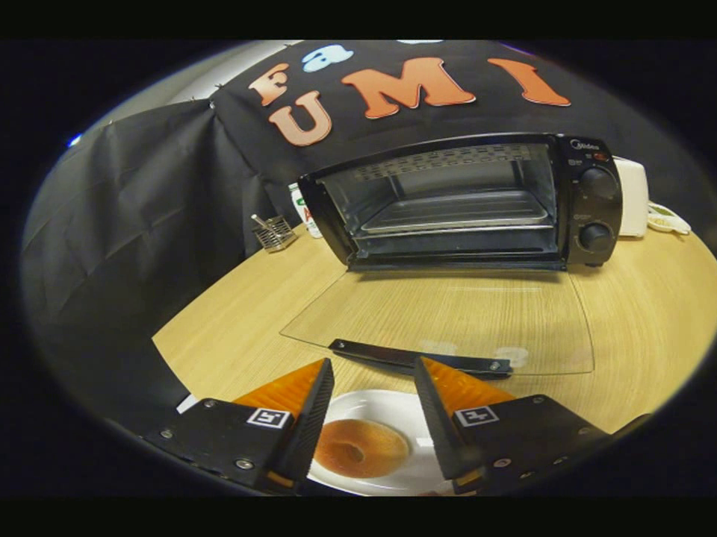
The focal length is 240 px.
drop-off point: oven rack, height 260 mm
I need to know which is nearer the camera, the black toaster oven located at (465, 201) or the white plate located at (376, 406).
the white plate
depth from camera for the surface at (565, 359)
about 0.137 m
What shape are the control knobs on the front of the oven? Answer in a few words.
Round
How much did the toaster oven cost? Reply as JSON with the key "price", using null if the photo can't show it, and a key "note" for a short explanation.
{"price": null, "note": "The photo does not show what the oven cost."}
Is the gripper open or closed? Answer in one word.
Open
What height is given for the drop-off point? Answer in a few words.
260 mm
